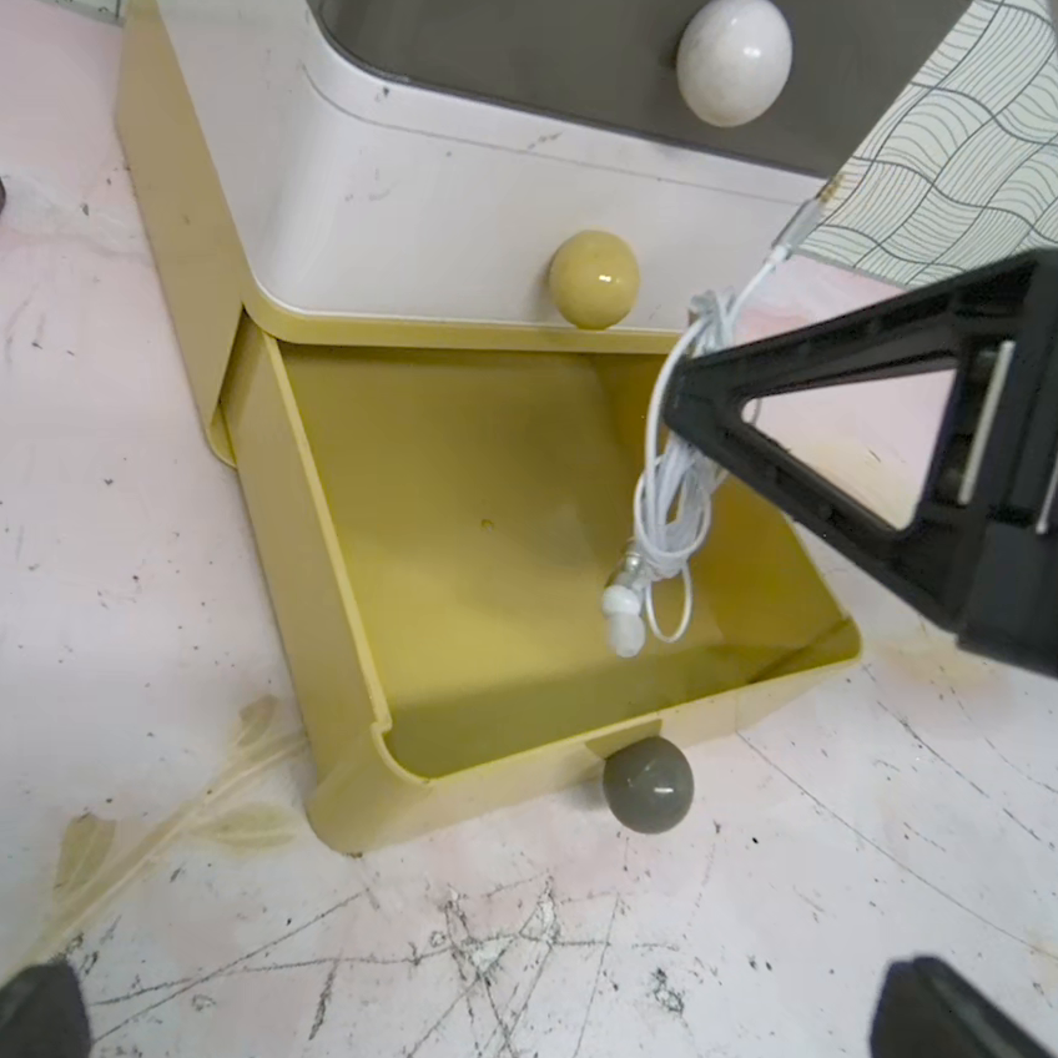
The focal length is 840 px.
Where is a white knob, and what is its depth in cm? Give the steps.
Pixel: (734, 46)
Edge pixels: (693, 18), (775, 101)
Span in pixels = √((775 − 693)² + (101 − 18)²) = 117 px
Physical span ≈ 2.8 cm
Depth = focal length × physical span / span in pixels = 840 × 2.8 / 117 = 20.1 cm
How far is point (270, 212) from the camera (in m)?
0.23
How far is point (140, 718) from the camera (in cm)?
24.2
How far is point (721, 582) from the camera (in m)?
0.36
